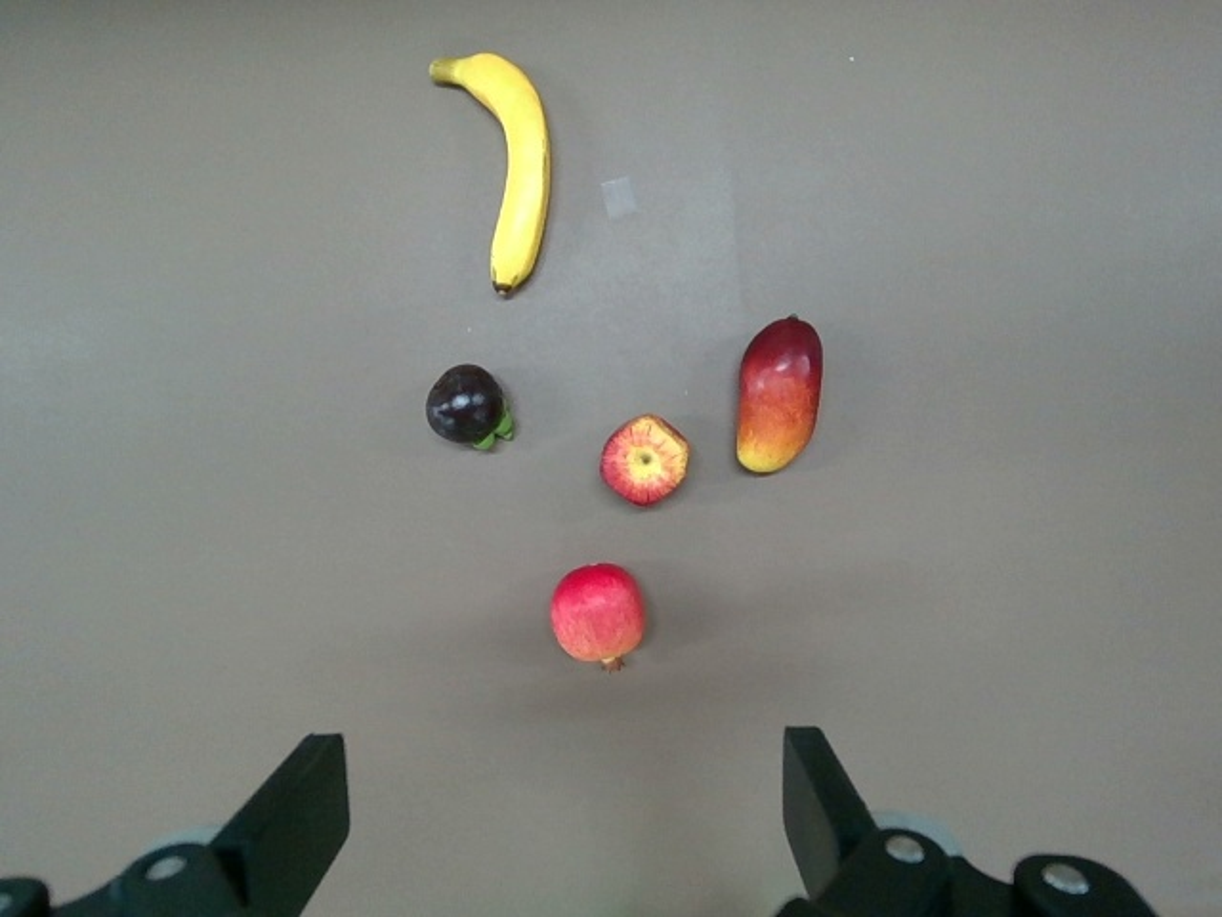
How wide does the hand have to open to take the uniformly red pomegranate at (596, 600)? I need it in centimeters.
7.4 centimeters.

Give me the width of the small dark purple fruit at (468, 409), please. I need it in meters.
0.063 meters.

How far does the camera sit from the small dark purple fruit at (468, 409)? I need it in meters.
0.570 meters.

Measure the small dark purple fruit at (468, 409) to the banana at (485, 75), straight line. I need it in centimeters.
26.1 centimeters.

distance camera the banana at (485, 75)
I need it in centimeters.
57.2 centimeters.

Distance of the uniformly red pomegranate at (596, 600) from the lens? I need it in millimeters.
572 millimeters.

